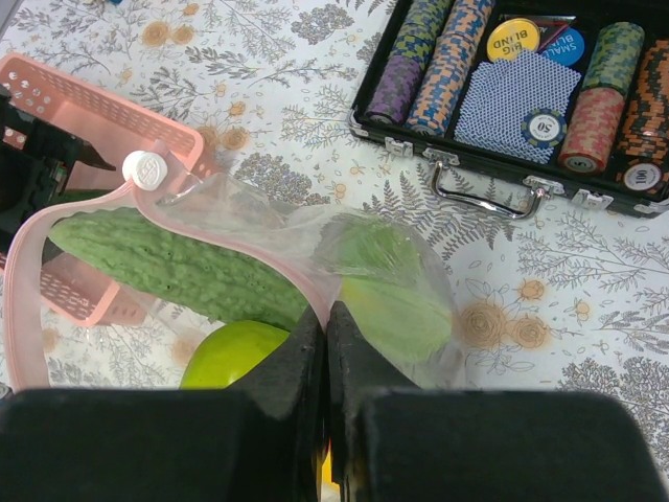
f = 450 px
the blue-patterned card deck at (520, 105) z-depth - 44 centimetres
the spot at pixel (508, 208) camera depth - 43 centimetres
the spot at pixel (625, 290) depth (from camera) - 40 centimetres
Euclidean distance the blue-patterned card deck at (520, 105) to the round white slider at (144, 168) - 38 centimetres
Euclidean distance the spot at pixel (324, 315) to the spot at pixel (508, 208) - 35 centimetres
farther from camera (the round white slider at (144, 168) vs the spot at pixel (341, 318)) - The round white slider at (144, 168)
